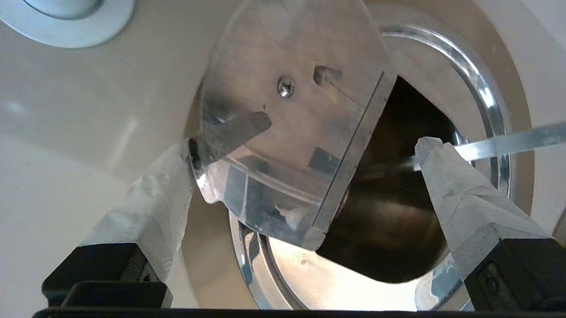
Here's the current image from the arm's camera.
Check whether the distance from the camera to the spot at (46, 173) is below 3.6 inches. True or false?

False

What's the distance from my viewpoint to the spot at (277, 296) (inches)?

6.9 inches

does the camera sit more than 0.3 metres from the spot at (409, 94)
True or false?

False

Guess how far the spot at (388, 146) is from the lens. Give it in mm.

209 millimetres

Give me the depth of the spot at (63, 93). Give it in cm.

13.2 centimetres

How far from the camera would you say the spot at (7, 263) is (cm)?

12.7 centimetres

